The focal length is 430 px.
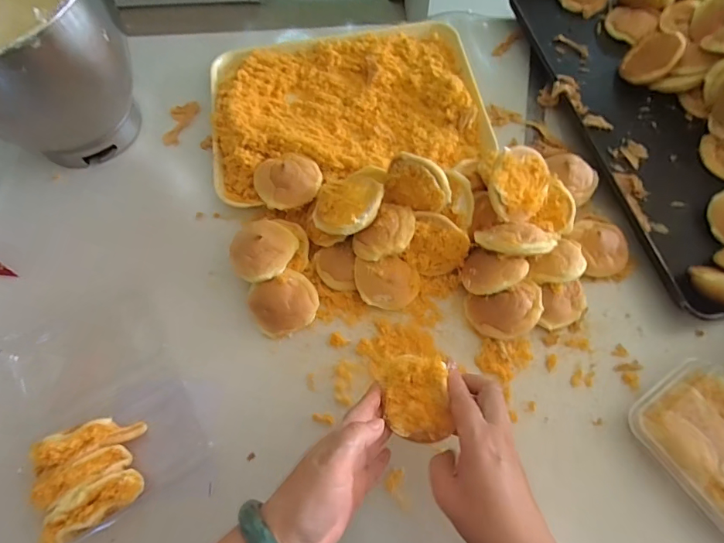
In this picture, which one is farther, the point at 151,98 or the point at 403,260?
the point at 151,98

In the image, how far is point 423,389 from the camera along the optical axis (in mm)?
387

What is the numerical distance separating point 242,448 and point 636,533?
0.40 metres

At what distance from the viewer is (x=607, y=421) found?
46.1 centimetres

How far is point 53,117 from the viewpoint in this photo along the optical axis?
1.720ft

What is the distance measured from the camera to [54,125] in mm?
540

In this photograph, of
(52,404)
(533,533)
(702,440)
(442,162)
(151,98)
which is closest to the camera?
(533,533)

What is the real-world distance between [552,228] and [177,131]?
53.7 centimetres

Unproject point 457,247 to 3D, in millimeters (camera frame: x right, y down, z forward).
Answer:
(111, -28, 503)

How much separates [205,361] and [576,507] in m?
0.42

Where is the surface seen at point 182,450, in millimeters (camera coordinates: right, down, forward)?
(-190, 189, 456)

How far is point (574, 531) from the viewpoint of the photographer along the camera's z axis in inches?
16.66

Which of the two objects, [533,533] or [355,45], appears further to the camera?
[355,45]

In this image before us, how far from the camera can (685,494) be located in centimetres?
40.9

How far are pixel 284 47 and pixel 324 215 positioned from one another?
341 mm

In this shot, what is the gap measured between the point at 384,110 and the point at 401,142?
0.06 meters

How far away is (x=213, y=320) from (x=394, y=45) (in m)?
0.49

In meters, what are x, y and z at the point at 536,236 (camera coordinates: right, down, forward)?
(0.191, -0.038, 0.472)

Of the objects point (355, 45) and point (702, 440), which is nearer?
point (702, 440)

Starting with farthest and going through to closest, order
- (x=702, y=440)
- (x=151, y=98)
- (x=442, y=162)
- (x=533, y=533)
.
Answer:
(x=151, y=98) > (x=442, y=162) > (x=702, y=440) > (x=533, y=533)

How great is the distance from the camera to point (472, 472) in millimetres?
327

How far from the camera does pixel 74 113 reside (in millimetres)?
522

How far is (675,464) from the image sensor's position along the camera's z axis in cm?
41.5
